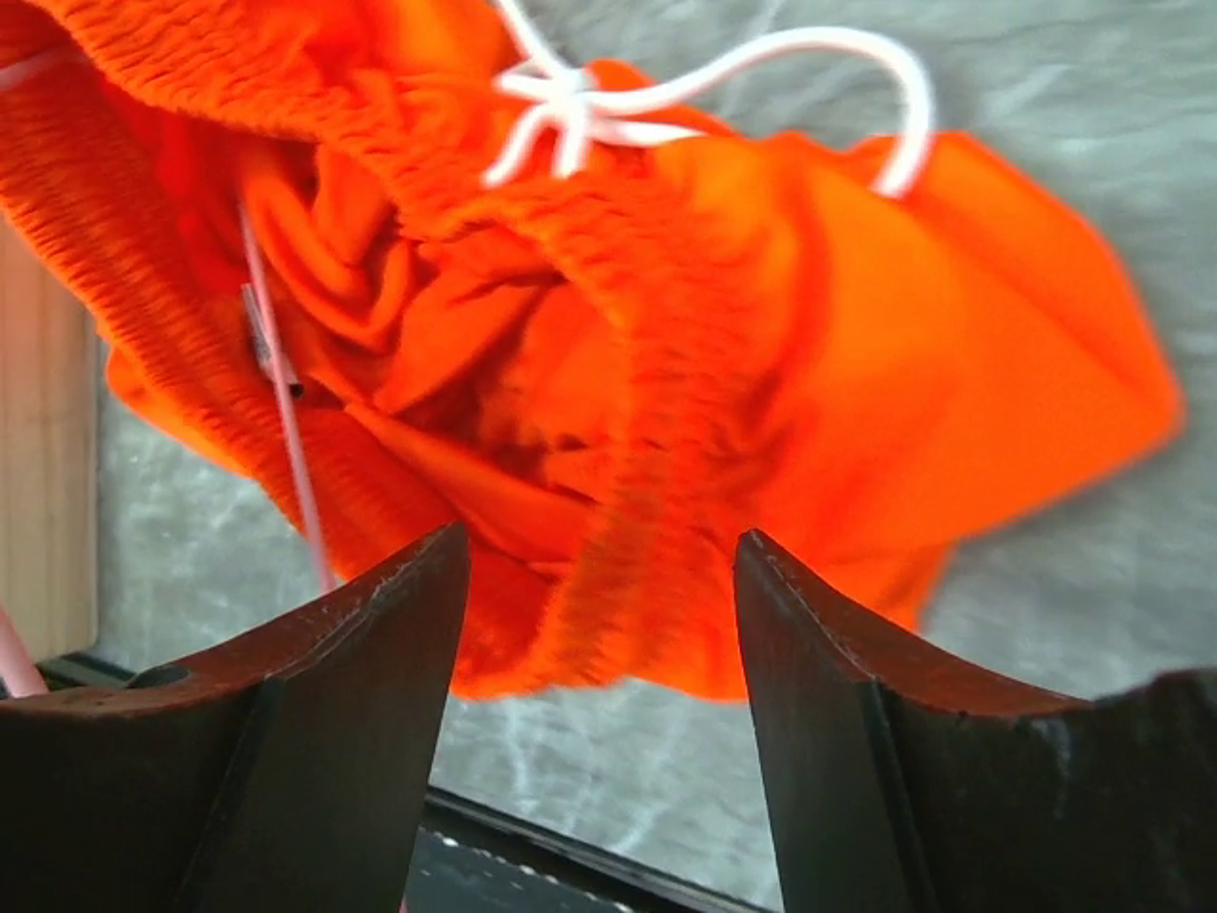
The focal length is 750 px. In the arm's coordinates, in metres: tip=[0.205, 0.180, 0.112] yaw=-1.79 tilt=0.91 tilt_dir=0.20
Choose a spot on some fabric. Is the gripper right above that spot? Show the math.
Fabric: pixel (677, 347)
Where the gripper would land: (670, 520)
Gap right in the picture ≈ 0.004 m
Gap up in the picture ≈ 0.041 m
Picture right, in the arm's axes = (cos(yaw), sin(yaw)) = (cos(-1.79), sin(-1.79)) = (-0.217, -0.976)
Picture up, in the arm's axes = (-sin(yaw), cos(yaw)) = (0.976, -0.217)
Move = gap right · picture right + gap up · picture up = 0.004 · (-0.217, -0.976) + 0.041 · (0.976, -0.217) = (0.039, -0.013) m
Target = tip + move = (0.205, 0.180) + (0.039, -0.013) = (0.244, 0.167) m
Distance to move = √(0.039² + (-0.013)²) = 0.041 m
Lined up (within 0.02 m)? 0.041 ≥ 0.02, so no
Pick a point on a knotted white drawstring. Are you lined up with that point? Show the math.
Knotted white drawstring: pixel (567, 103)
Where the gripper would land: (670, 520)
Gap right in the picture ≈ -0.033 m
Gap up in the picture ≈ 0.106 m
Picture right, in the arm's axes = (cos(yaw), sin(yaw)) = (cos(-1.79), sin(-1.79)) = (-0.217, -0.976)
Picture up, in the arm's axes = (-sin(yaw), cos(yaw)) = (0.976, -0.217)
Move = gap right · picture right + gap up · picture up = -0.033 · (-0.217, -0.976) + 0.106 · (0.976, -0.217) = (0.111, 0.009) m
Target = tip + move = (0.205, 0.180) + (0.111, 0.009) = (0.316, 0.189) m
Distance to move = √(0.111² + 0.009²) = 0.111 m
Lined up (within 0.02 m)? 0.111 ≥ 0.02, so no
